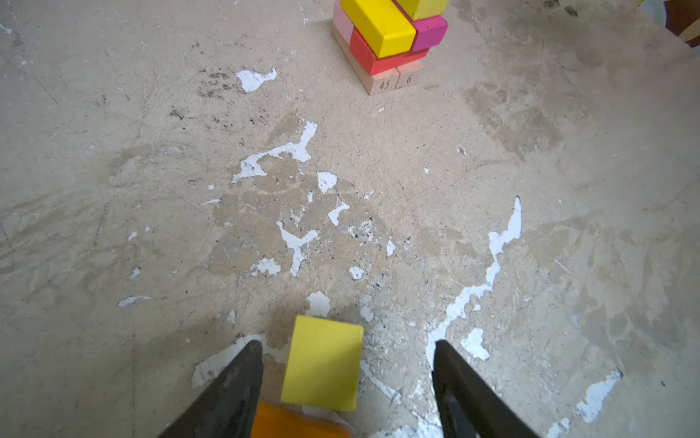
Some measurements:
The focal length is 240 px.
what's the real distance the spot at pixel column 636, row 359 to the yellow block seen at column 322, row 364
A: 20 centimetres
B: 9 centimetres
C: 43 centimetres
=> A
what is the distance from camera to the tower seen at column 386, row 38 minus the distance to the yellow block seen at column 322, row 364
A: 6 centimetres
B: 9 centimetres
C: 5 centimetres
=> A
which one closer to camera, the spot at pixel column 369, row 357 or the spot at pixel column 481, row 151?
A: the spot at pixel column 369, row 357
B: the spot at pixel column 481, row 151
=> A
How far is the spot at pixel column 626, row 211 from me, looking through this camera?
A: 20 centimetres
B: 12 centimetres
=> A
